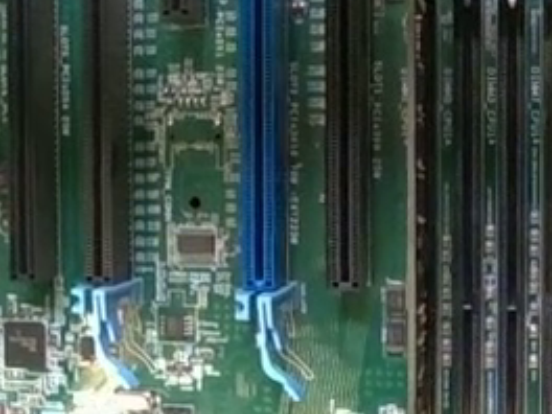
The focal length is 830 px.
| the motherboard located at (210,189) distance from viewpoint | 210 mm. |
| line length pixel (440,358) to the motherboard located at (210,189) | 70 mm. |
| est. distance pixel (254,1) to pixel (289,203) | 50 mm. |
